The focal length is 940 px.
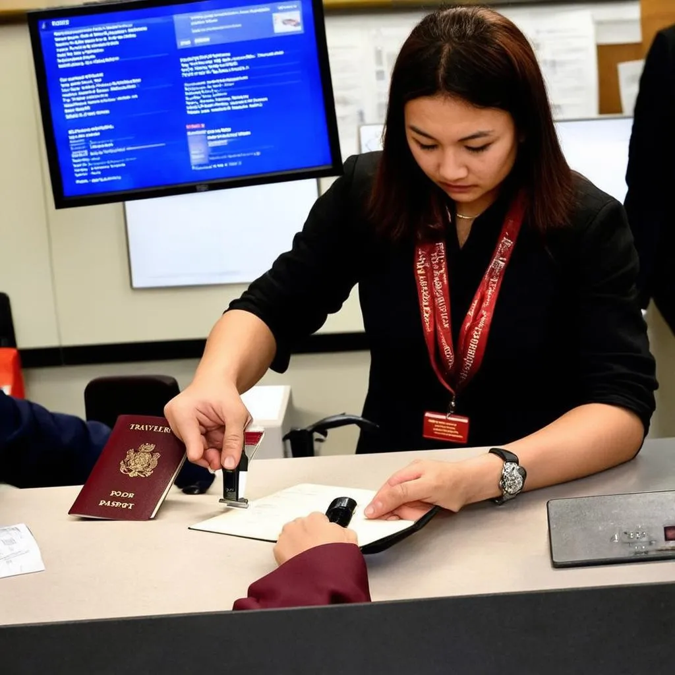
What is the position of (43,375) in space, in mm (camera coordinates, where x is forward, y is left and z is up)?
(3465, 1079, -139)

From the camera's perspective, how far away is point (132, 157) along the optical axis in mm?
2492

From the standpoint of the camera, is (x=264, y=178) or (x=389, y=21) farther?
(x=389, y=21)

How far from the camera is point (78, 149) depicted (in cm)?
249

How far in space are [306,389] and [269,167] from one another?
3.98 ft

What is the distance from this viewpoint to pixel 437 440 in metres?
1.66

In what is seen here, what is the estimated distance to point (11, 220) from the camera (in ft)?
11.0

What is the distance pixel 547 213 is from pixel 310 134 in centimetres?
98

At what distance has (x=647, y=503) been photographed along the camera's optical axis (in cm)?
111

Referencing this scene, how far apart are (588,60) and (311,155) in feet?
4.46

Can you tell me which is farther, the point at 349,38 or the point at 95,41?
the point at 349,38

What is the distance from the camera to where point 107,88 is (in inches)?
95.9

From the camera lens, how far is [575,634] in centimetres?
64

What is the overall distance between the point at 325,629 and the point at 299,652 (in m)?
0.02

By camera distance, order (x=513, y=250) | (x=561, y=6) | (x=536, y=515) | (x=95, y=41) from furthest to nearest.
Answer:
1. (x=561, y=6)
2. (x=95, y=41)
3. (x=513, y=250)
4. (x=536, y=515)

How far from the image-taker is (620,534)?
1103 mm

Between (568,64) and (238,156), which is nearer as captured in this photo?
(238,156)

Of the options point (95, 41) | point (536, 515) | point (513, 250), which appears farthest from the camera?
point (95, 41)

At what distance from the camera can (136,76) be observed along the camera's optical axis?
2426 mm

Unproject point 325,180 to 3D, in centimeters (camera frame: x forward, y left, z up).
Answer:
(334, 4, 55)

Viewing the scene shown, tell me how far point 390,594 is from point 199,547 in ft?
0.93

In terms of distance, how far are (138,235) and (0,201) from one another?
1.65 ft

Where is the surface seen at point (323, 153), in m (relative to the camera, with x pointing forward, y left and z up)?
(2.36, 0.03, 0.46)
